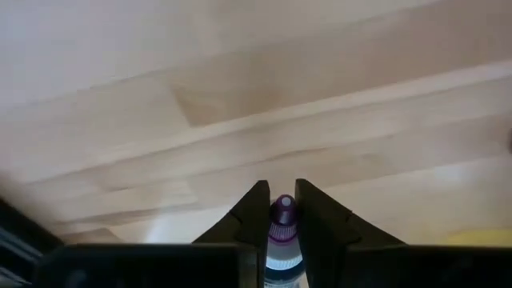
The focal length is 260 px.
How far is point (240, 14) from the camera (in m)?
0.147
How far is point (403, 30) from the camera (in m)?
0.160
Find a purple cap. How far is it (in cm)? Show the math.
Position in the image: (283, 207)
Edges: (282, 195), (282, 242)
Size in pixels = 242 − 195 = 47 px
Physical size ≈ 1.9 cm
Distance = focal length × physical size ÷ size in pixels = 260 × 1.9 ÷ 47 = 10.5 cm
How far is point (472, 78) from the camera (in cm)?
18.1
